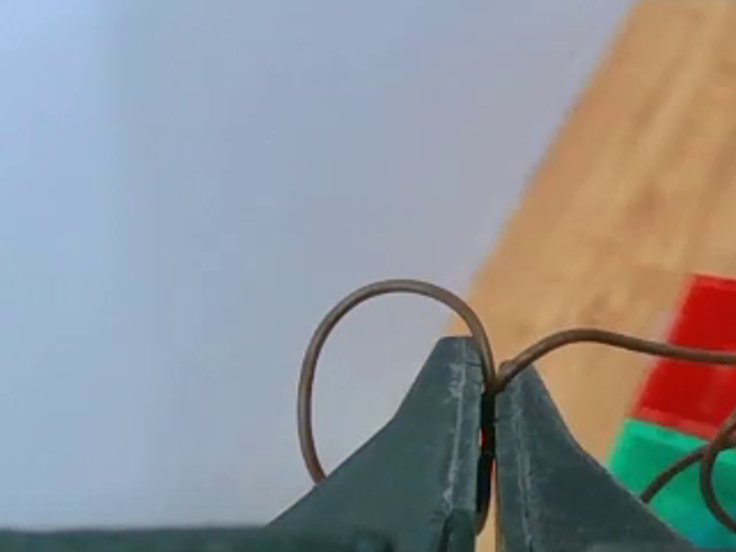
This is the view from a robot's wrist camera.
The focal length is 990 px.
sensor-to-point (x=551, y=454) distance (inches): 4
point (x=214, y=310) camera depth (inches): 31
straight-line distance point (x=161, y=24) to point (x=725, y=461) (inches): 19
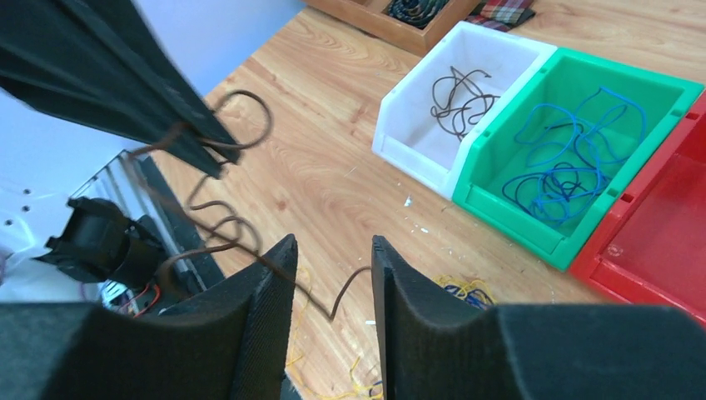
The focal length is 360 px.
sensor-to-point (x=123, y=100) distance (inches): 4
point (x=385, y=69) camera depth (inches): 21
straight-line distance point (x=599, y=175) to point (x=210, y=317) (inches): 15
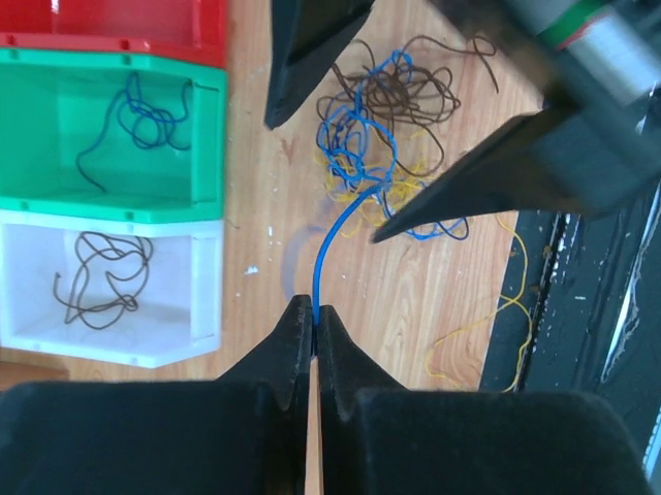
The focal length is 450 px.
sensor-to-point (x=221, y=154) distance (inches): 14
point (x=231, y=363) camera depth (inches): 17
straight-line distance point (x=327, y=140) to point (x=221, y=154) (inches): 4
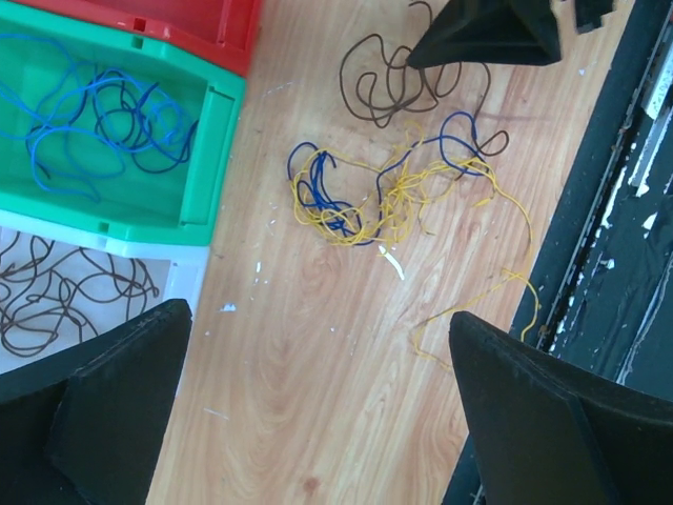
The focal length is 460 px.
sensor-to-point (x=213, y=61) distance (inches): 11
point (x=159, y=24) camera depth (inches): 10
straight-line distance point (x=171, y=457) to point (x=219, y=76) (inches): 12
